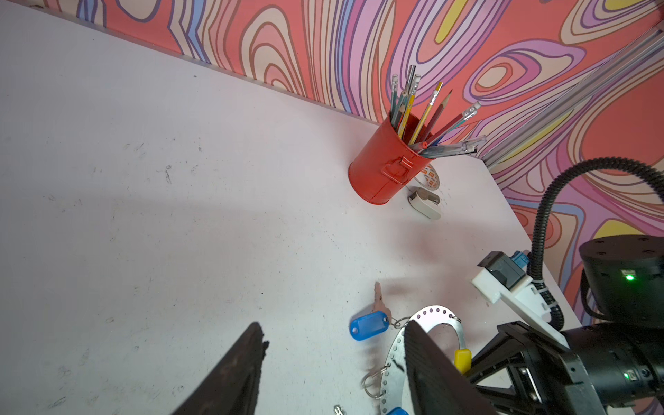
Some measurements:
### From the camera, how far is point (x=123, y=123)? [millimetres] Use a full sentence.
Point (x=123, y=123) has a depth from the camera of 267 millimetres.

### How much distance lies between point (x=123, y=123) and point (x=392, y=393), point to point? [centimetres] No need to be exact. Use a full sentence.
The Euclidean distance from point (x=123, y=123) to point (x=392, y=393) measures 41 centimetres.

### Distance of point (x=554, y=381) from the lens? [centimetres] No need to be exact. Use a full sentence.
The distance between the lens and point (x=554, y=381) is 21 centimetres.

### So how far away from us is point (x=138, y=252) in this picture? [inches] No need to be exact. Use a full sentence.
Point (x=138, y=252) is at a depth of 8 inches.

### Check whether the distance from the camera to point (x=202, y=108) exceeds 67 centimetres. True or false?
false

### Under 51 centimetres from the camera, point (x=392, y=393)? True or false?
true

